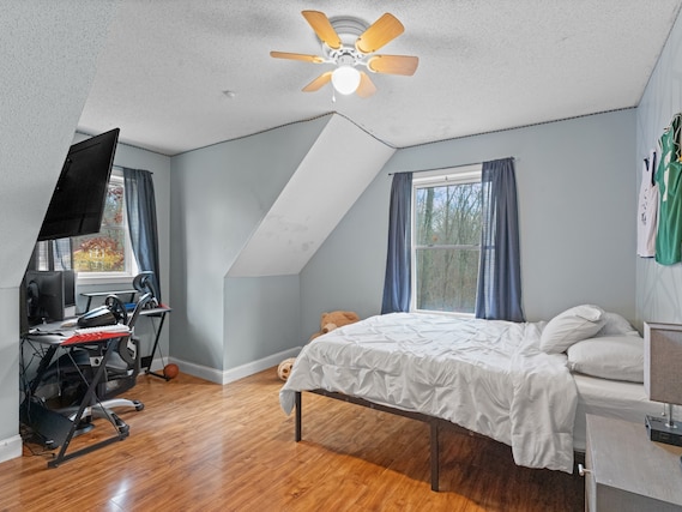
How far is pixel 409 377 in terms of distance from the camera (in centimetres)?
228

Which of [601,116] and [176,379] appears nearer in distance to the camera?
[601,116]

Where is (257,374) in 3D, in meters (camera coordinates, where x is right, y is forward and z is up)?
(-0.95, 4.22, -1.36)

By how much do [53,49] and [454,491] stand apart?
121 inches

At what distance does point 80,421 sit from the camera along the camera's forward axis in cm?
292

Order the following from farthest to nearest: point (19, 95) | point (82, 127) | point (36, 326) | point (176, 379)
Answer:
point (176, 379) → point (82, 127) → point (36, 326) → point (19, 95)

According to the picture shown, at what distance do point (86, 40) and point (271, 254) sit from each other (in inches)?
104

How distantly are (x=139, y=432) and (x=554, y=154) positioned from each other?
4231 millimetres

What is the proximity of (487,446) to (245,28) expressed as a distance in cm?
313

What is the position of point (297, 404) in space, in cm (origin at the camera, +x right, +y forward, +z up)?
(-31, 270, -109)

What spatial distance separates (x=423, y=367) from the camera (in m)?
2.25

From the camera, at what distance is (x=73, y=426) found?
253 centimetres

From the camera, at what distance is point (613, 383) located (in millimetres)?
1858

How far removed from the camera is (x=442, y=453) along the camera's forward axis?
2.53 meters

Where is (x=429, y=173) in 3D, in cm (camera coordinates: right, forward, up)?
(98, 398, 91)

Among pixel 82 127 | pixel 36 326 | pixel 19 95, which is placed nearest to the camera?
pixel 19 95

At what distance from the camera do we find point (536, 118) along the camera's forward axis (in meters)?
3.23

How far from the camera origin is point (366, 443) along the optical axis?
267 centimetres

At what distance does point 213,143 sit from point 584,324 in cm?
381

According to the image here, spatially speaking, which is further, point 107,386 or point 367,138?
point 367,138

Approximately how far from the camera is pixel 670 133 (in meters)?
1.88

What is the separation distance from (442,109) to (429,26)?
116 centimetres

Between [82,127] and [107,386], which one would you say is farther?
[82,127]
